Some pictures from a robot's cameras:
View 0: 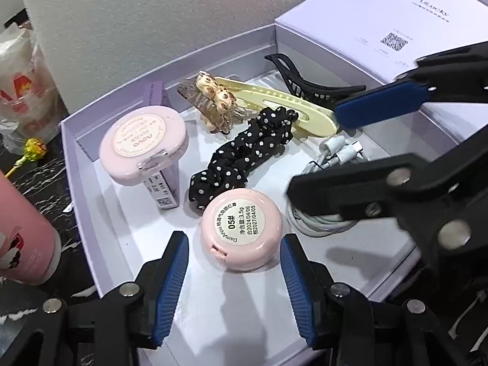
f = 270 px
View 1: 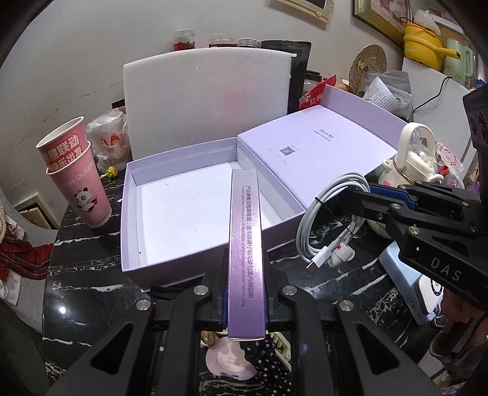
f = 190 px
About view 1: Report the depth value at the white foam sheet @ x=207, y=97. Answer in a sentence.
Along the camera's viewing axis, the white foam sheet @ x=207, y=97 is 309 millimeters out.
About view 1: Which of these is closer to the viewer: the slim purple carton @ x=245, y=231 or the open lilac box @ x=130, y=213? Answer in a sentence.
Of the slim purple carton @ x=245, y=231 and the open lilac box @ x=130, y=213, the lower depth value goes to the slim purple carton.
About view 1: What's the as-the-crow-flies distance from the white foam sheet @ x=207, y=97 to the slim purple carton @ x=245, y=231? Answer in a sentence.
The distance separating the white foam sheet @ x=207, y=97 and the slim purple carton @ x=245, y=231 is roughly 320 millimeters.
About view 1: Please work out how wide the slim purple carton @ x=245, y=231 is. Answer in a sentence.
Side to side, the width of the slim purple carton @ x=245, y=231 is about 14 millimeters.
